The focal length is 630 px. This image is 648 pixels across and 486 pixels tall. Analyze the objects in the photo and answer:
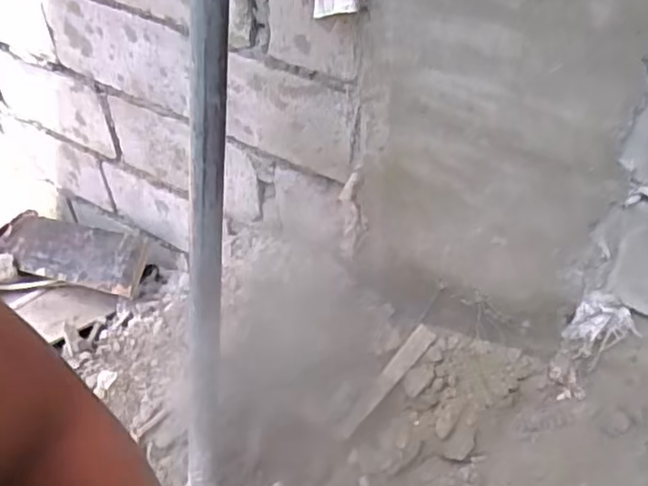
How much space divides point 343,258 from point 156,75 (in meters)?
0.50

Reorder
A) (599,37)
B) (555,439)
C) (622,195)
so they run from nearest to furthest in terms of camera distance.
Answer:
1. (599,37)
2. (622,195)
3. (555,439)

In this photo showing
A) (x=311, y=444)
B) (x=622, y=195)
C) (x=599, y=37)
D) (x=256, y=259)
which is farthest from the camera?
(x=256, y=259)

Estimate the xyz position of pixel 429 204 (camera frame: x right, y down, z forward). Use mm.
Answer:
(173, -64, 1036)

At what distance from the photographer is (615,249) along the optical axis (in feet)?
2.88

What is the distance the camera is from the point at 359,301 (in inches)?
49.11

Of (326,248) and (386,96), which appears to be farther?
(326,248)

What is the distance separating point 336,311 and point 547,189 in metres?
0.53

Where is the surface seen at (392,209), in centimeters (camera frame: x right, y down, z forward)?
(11.9, -5.8, 109.4)

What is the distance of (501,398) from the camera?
1106 mm

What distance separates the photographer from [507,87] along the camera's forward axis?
31.53 inches

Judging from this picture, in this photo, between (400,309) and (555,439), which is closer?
(555,439)

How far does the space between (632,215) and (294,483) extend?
75.9cm

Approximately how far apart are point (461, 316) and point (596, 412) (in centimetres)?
27.0

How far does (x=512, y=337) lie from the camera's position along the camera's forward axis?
1106 mm

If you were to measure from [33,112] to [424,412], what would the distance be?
1.16m

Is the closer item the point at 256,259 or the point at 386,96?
the point at 386,96

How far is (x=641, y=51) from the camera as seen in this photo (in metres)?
0.69

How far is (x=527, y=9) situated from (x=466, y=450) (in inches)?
29.67

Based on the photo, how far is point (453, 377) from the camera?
115.1 centimetres

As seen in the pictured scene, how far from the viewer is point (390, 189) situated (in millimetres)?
1063

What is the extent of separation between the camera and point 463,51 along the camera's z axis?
803 mm

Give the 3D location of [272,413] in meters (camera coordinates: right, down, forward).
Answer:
(-0.102, 0.338, 1.248)
